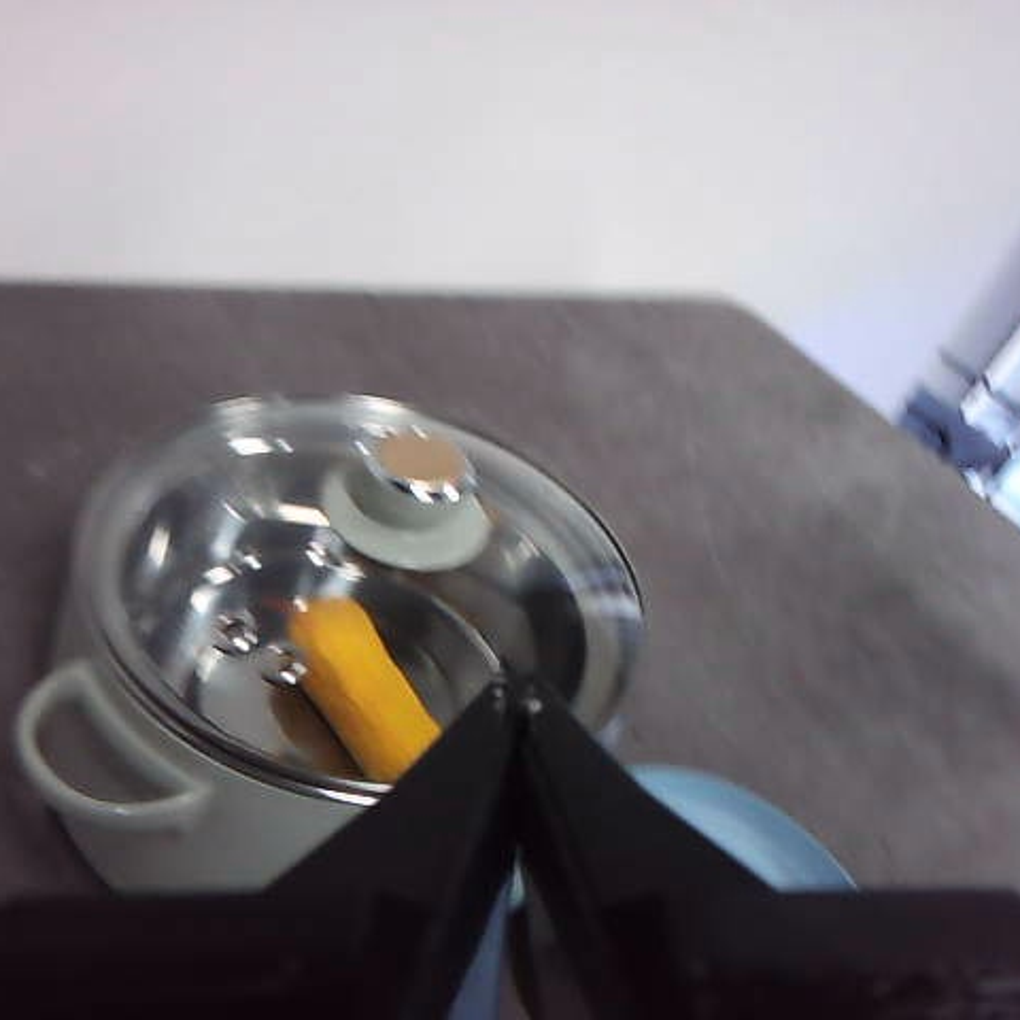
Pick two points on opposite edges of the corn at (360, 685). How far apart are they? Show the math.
Physical span ≈ 4.0 cm
Endpoints: (319, 713), (394, 664)
Span in pixels = √((394 - 319)² + (713 - 664)²) = 90 px
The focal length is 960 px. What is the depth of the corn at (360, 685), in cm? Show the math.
Depth = focal length × physical span / span in pixels = 960 × 4.0 / 90 = 42.7 cm
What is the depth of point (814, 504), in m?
0.871
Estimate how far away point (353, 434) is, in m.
0.493
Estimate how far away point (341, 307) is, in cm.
87.4
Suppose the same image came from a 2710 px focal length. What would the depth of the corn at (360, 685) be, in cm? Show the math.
Depth = focal length × physical span / span in pixels = 2710 × 4.0 / 90 = 120.4 cm
